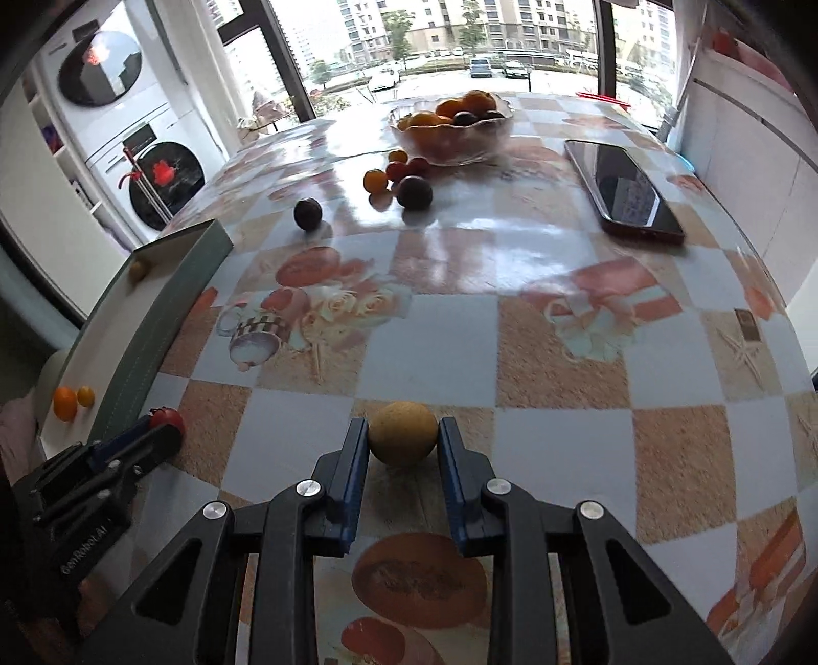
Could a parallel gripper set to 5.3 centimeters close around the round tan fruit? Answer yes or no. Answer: yes
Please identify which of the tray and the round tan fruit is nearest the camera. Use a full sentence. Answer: Of the tray and the round tan fruit, the lower depth value goes to the round tan fruit.
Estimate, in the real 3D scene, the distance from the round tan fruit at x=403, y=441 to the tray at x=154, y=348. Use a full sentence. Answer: The round tan fruit and the tray are 21.7 centimeters apart.
